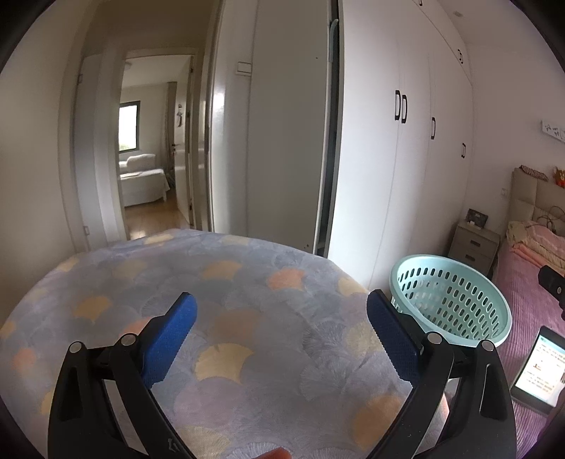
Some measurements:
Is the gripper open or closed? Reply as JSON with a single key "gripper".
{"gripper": "open"}

For this image, determine the depth of the open doorway near (x=152, y=159). Use millimeters. Digits only.
3555

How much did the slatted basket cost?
I can't tell the basket's price from a photo.

What distance is the spot at pixel (x=320, y=298) from the camera at (millimeters)? Digits only.
257

What's the range from the camera to the fan-patterned cloth near (x=212, y=282) (millimeters)? Digits only.
271

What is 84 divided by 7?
It's 12.

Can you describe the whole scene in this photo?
The photo looks across a grey surface covered in a scalloped pattern with yellow and orange patches, with a light green slatted basket at its far right. Tall white cupboards with black handles stand behind it, and a doorway on the left leads to another room with a white-covered bed or couch. On the right are a bedside cabinet and part of a bed with pink bedding.

Give the depth of the spot at pixel (x=135, y=169) relative to the camera. Use millimeters. Digits only.
3409

